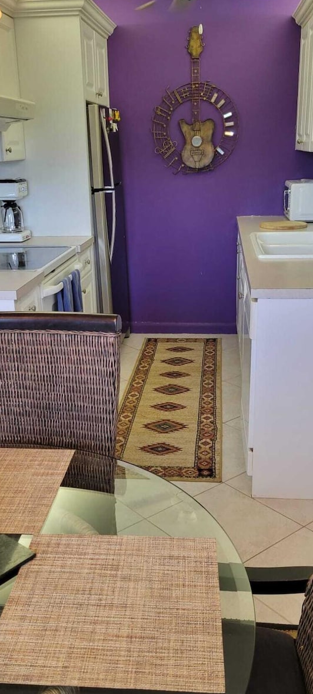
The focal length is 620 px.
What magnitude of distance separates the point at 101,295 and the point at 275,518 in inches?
88.8

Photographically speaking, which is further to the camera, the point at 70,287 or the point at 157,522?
the point at 70,287

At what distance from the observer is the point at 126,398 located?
12.2ft

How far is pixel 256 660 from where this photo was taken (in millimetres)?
1190

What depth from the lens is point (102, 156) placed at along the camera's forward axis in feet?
13.1

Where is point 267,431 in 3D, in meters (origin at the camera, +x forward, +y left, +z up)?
(2.53, -0.46, -0.35)

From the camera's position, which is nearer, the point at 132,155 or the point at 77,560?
the point at 77,560

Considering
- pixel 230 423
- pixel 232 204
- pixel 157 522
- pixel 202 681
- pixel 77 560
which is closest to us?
pixel 202 681

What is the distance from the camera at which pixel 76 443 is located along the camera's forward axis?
1738mm

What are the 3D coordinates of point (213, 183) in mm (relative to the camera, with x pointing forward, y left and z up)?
(4633, -429, 1223)

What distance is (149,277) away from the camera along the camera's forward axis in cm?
491

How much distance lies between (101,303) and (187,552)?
329 centimetres

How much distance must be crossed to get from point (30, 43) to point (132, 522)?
340 cm

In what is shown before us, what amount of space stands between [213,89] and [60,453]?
372 cm

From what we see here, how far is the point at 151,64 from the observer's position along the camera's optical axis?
448 centimetres

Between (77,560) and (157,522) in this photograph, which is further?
(157,522)

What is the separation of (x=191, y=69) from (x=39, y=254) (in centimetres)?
202

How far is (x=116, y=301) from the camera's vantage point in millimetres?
4565

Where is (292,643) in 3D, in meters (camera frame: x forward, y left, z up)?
(1.24, -0.27, -0.60)

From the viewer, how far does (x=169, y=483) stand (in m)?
1.48

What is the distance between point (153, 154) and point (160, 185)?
0.23 metres

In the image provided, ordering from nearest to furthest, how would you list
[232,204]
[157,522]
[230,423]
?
[157,522] → [230,423] → [232,204]

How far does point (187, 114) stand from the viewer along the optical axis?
14.9 feet
